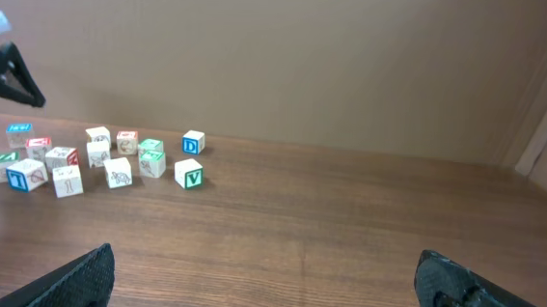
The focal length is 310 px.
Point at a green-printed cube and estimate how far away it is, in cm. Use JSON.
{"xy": [3, 159], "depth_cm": 40.9}
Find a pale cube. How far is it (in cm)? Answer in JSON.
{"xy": [66, 175], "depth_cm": 39.6}
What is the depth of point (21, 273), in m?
0.292
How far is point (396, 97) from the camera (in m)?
0.594
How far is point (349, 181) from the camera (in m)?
0.519
